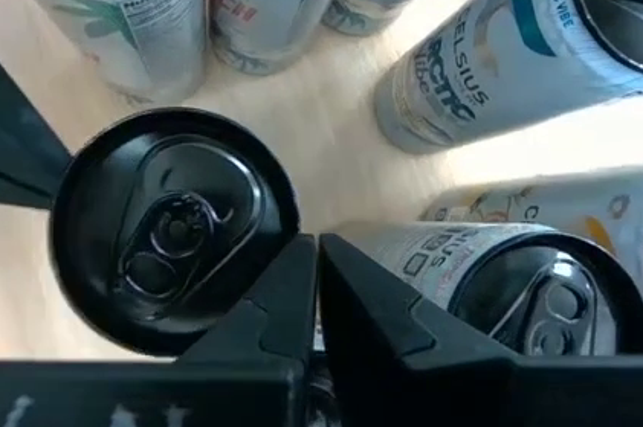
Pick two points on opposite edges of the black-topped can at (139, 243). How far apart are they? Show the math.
True size ~ 5.4 cm
Edge pixels: (74, 309), (251, 132)
Size in the image = sqrt((251 - 74)**2 + (309 - 132)**2) = 250 px
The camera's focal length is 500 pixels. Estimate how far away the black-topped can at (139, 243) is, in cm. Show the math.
Distance from the camera = focal length * true size / size in the image = 500 * 5.4 / 250 = 10.8 cm
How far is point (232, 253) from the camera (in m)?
0.11
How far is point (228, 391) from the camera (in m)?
0.04
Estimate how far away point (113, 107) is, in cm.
30.5
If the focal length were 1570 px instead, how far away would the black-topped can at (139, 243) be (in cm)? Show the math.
Distance from the camera = focal length * true size / size in the image = 1570 * 5.4 / 250 = 33.9 cm
